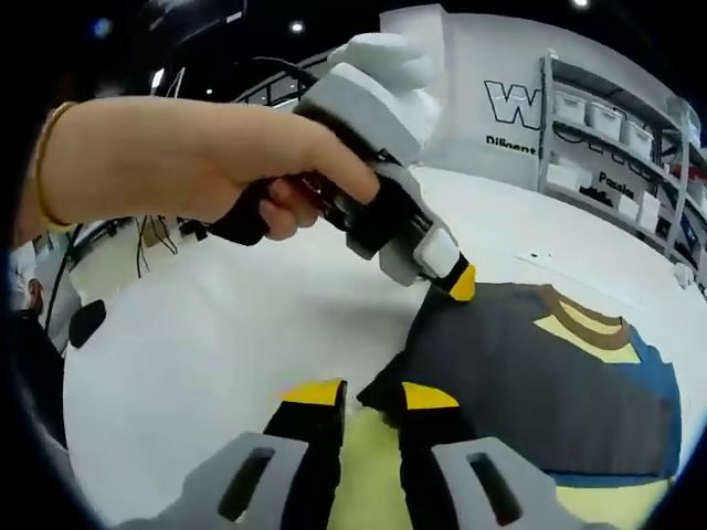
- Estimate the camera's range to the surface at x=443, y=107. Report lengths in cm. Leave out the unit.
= 170.8
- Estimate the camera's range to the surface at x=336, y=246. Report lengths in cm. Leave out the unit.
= 29.2
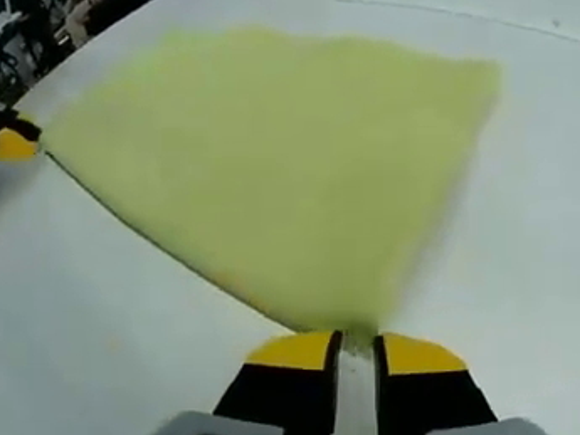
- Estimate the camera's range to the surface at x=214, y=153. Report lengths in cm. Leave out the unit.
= 22.0
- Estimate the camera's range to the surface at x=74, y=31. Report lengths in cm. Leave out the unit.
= 256.0
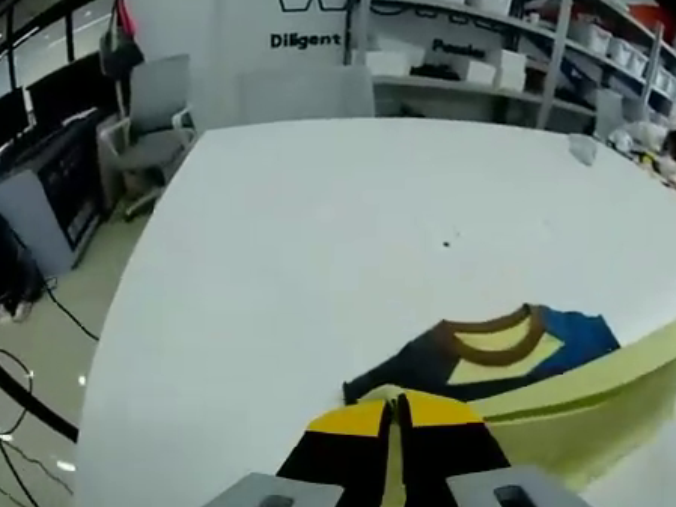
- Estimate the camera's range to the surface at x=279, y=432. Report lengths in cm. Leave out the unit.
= 25.1
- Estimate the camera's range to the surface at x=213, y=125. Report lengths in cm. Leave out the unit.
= 223.1
